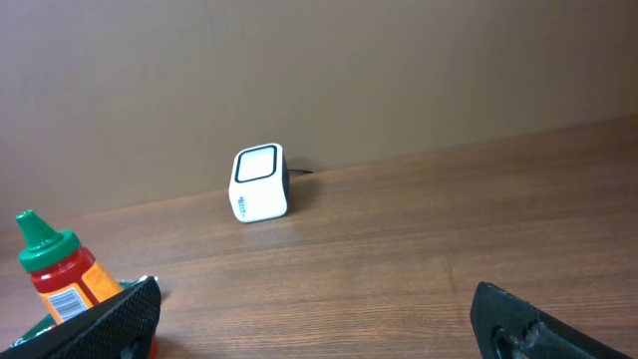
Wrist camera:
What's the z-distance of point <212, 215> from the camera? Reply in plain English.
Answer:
Close to 58.2 cm.
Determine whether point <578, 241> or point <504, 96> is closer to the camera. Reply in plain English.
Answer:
That's point <578, 241>.
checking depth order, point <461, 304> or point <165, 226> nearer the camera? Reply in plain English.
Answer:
It looks like point <461, 304> is nearer.
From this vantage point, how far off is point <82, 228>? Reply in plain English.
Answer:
67.1 cm.
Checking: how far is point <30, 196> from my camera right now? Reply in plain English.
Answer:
I'd estimate 74.5 cm.
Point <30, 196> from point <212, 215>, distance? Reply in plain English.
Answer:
Roughly 50.6 cm in a straight line.
